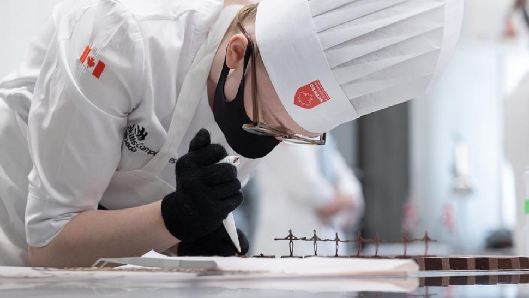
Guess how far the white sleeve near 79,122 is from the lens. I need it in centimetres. approximately 116.4 centimetres
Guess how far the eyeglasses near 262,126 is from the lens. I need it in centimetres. approximately 121.8 centimetres
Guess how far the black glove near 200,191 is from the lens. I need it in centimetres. approximately 112.8 centimetres
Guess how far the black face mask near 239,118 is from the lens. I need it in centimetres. approximately 123.5 centimetres
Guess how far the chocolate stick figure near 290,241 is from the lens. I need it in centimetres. approximately 117.4 centimetres
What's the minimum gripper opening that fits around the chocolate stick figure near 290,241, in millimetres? approximately 26 millimetres
